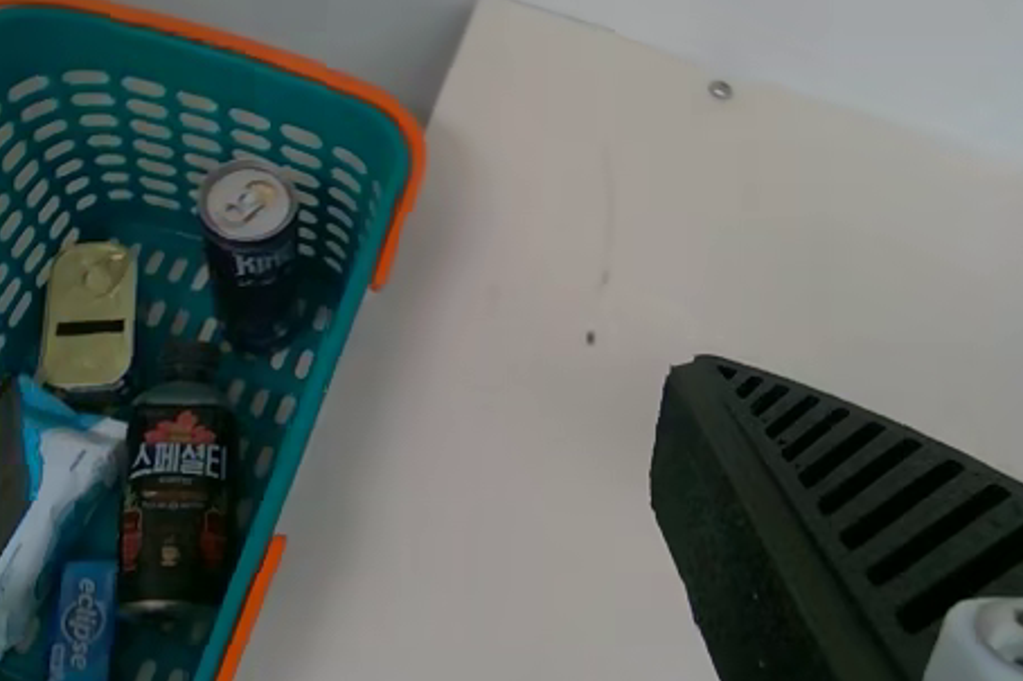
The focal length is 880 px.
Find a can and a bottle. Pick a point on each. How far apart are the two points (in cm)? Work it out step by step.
Can: pixel (246, 197), depth ≈ 48.7 cm
Bottle: pixel (181, 490), depth ≈ 49.6 cm
Offset in the image plane ≈ 16.9 cm
Depth offset = 49.6 − 48.7 = 0.9 cm
Distance = √(offset in the image plane² + depth offset²) = √(16.9² + 0.9²) = 16.9 cm
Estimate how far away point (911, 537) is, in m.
0.079
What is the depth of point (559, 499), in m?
0.443
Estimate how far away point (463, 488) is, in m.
0.441
